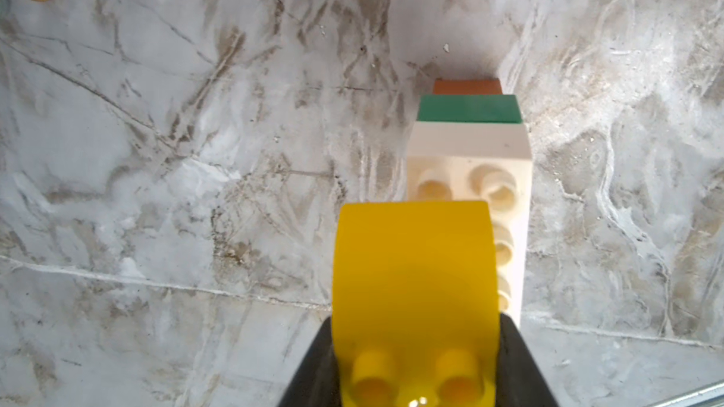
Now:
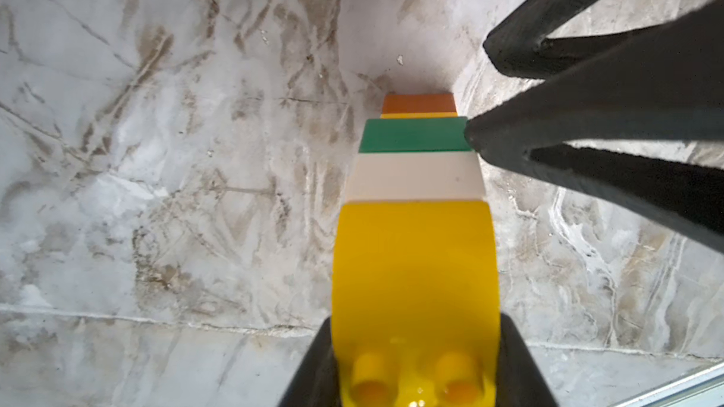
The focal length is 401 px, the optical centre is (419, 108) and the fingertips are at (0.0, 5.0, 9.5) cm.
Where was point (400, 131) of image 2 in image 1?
[450, 102]
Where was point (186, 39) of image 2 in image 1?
[256, 36]
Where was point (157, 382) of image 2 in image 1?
[231, 351]
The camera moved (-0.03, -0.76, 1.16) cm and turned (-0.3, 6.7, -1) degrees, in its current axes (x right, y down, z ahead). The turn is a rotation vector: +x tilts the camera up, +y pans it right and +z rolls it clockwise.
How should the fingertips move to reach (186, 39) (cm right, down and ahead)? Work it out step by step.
Match in image 1: (256, 36)
Lens distortion: small
Without the rotation = (256, 36) rotated by (0.3, -6.7, 1) degrees = (200, 26)
Shift in x = 200 - 186 = 14 px
Pixels from centre = 200 - 419 = -219 px
Depth = (focal length · move right - pixels from centre · move ahead) / shift = (401 · (-0.03) - (-219) · 1.16) / 14 = (-12.03 - (-254.04)) / 14 = 242.01 / 14 = 17.3 cm
Right of the camera ≈ -10.0 cm
Down from the camera ≈ -2.8 cm
From the fingertips = (right, down, depth) - fingertips = (-10.0, -2.8, 17.3) - (0.0, 5.0, 9.5) = (-10.0, -7.8, 7.8) cm
Between the fingers? no
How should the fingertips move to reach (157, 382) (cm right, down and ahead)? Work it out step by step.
Match in image 1: (231, 351)
Lens distortion: small
Without the rotation = (231, 351) rotated by (0.3, -6.7, 1) degrees = (166, 360)
Shift in y = 360 - 382 = -22 px
Pixels from centre = 360 - 108 = 252 px
Depth = (focal length · move down - pixels from centre · move ahead) / shift = (401 · (-0.76) - 252 · 1.16) / (-22) = (-304.76 - 292.32) / (-22) = -597.08 / (-22) = 27.1 cm
Right of the camera ≈ -17.7 cm
Down from the camera ≈ 17.3 cm
From the fingertips = (right, down, depth) - fingertips = (-17.7, 17.3, 27.1) - (0.0, 5.0, 9.5) = (-17.7, 12.3, 17.6) cm
Between the fingers? no
